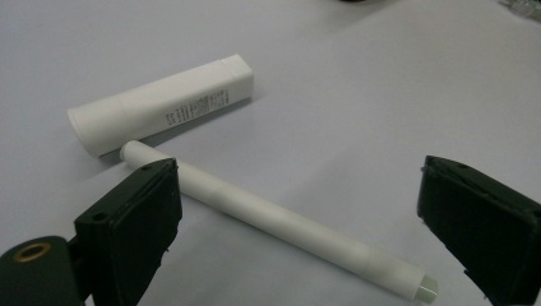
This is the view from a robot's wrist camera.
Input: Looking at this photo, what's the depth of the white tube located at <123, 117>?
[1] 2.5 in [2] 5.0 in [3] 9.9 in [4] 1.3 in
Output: 2
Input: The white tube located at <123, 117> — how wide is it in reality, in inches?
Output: 0.9 in.
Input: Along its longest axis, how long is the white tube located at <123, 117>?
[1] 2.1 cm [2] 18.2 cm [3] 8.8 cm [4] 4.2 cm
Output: 3
